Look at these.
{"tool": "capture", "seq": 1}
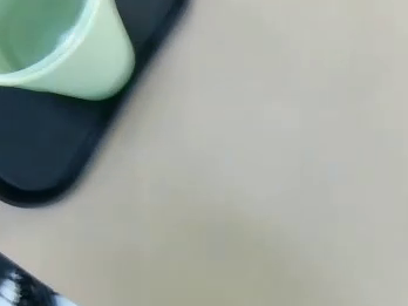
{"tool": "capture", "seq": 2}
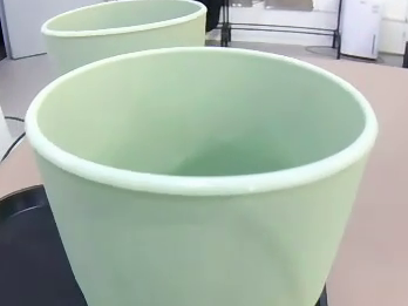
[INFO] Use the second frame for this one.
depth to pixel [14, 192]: 13.0 inches
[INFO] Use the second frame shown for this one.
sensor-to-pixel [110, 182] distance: 2.8 inches
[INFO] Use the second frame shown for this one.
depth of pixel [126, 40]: 7.1 inches
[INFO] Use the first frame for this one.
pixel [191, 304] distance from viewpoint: 13.6 inches
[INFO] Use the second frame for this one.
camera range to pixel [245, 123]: 5.4 inches
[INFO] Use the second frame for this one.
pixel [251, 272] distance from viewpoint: 3.2 inches
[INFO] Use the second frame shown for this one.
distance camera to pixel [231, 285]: 3.2 inches
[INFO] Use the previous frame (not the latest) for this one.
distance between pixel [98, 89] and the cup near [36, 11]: 3.1 inches
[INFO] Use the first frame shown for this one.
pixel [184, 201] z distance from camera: 13.7 inches
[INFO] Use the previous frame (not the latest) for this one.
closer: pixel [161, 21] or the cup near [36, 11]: the cup near [36, 11]
